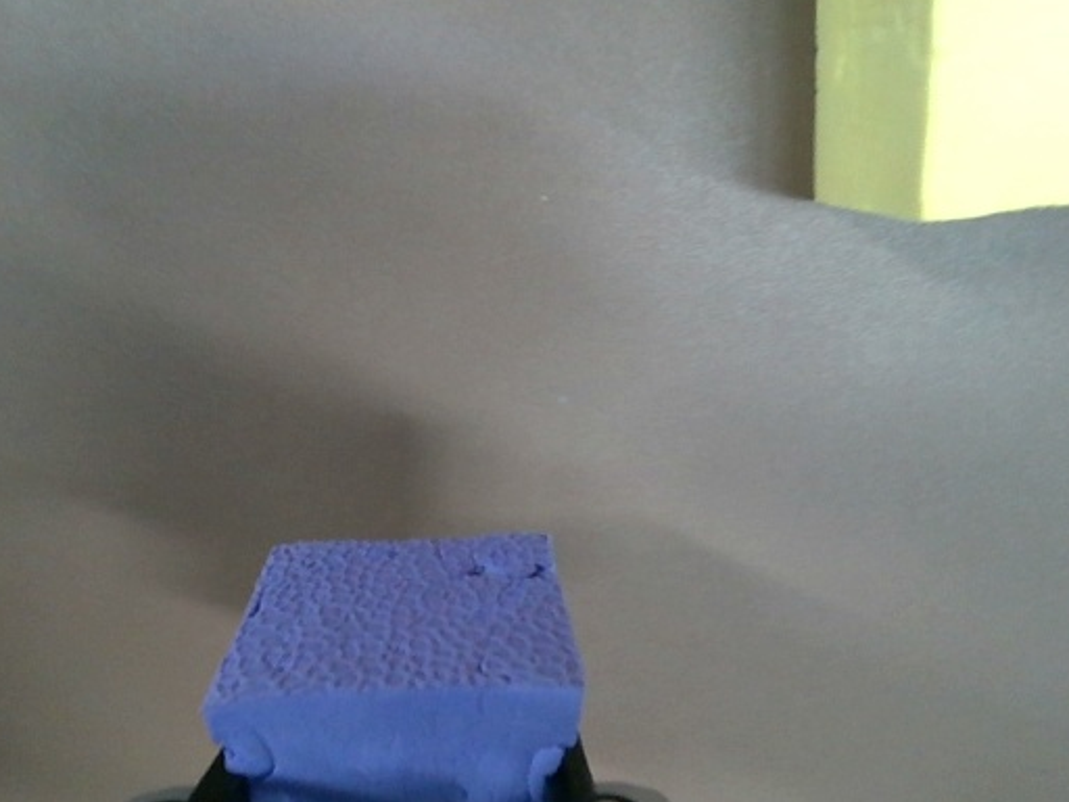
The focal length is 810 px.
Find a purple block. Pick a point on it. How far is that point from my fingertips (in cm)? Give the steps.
Where the fingertips would meet: at (408, 736), depth: about 16.4 cm
Purple block: at (395, 700), depth: about 12.5 cm
Ahead = object depth - fingertip depth = 12.5 - 16.4 = -3.9 cm
Right of the fingertips: about 0.1 cm
Down from the fingertips: about -2.0 cm
Total distance = sqrt(ahead^2 + right^2 + down^2) = sqrt((-3.9)^2 + 0.1^2 + (-2.0)^2) = 4.4 cm
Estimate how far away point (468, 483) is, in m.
0.238
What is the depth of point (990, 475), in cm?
22.7
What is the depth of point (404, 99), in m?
0.206
